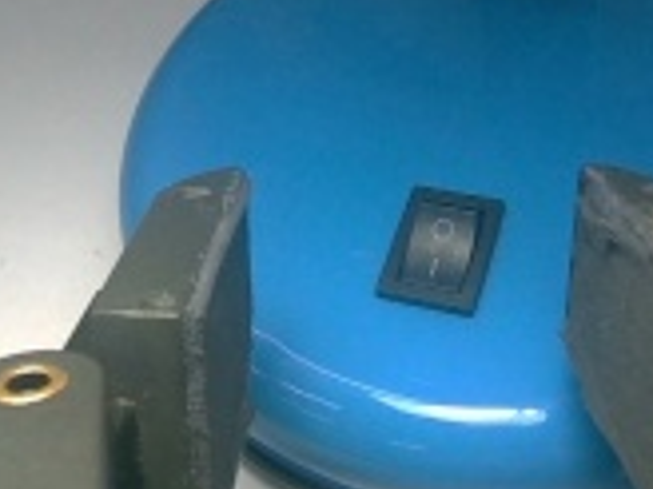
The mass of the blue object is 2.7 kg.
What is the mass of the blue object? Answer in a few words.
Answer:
2.7 kg
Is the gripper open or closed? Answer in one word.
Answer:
Open
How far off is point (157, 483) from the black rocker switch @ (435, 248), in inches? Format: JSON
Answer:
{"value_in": 2.6}
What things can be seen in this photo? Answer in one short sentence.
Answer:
A glossy blue rounded object with a black rocker switch, two dark gripper fingers and a pale surface are in view.
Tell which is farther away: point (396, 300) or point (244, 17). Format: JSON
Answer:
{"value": "point (244, 17)"}
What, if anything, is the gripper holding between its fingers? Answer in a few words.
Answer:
Nothing
